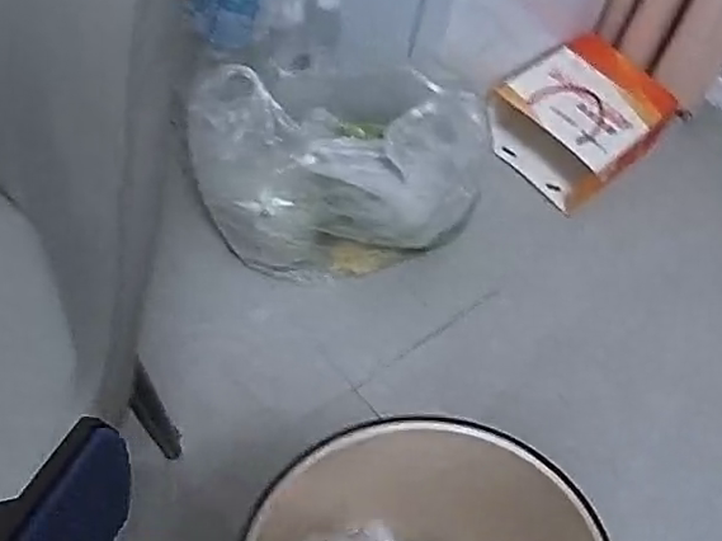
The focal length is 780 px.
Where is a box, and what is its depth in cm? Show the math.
Pixel: (577, 117)
Opposite edges: (521, 71), (631, 164)
Size in the image = √((631 − 521)² + (164 − 71)²) = 144 px
True size ≈ 22.2 cm
Distance from the camera = focal length × true size / size in the image = 780 × 22.2 / 144 = 120.2 cm
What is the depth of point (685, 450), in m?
0.986
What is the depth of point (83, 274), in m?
0.407
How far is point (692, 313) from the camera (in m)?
1.132
